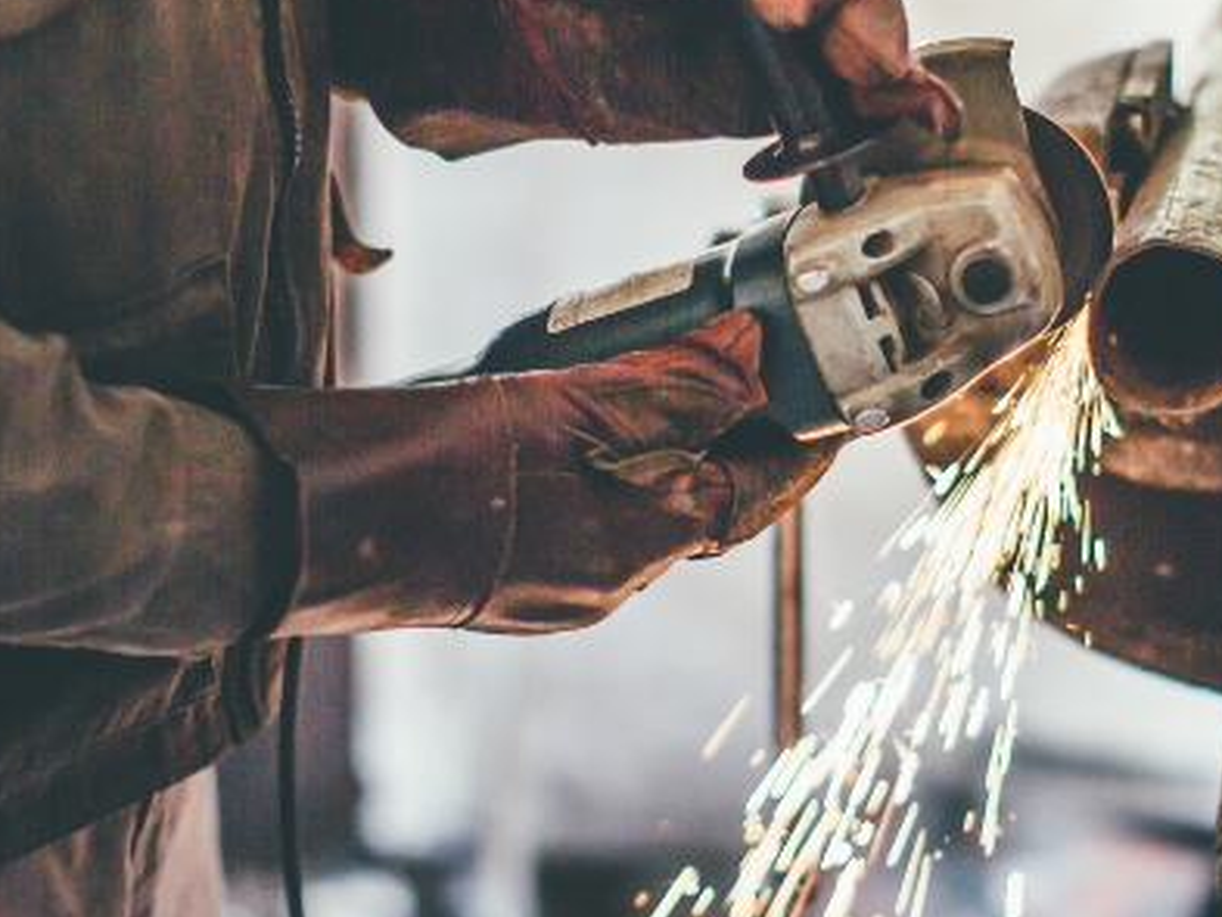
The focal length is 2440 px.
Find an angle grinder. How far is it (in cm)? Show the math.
Position in the image: (865, 253)
Edge pixels: (424, 377), (1102, 178)
Apparent size = √((1102 - 424)² + (377 - 178)²) = 707 px
Actual size ≈ 27.3 cm
Distance from the camera = focal length × actual size / apparent size = 2440 × 27.3 / 707 = 94.2 cm
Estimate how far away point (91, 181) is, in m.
0.886
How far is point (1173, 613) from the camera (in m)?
1.126
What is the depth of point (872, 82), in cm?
93.2
